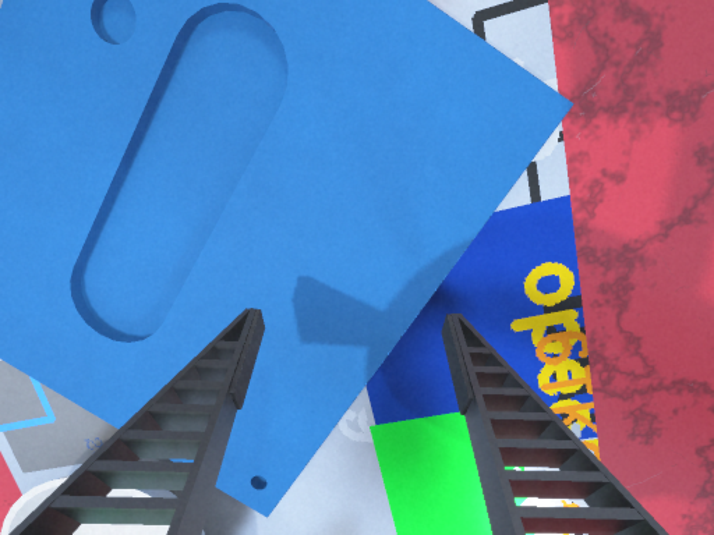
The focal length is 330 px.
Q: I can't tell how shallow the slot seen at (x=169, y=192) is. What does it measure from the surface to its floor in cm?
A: 0.5 centimetres
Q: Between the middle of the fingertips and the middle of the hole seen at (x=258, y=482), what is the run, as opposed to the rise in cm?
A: 9.3 centimetres
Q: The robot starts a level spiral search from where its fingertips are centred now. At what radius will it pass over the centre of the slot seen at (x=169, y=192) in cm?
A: 8.0 centimetres
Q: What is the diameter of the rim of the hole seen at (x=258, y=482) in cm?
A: 0.7 centimetres
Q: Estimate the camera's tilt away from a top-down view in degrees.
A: 12°
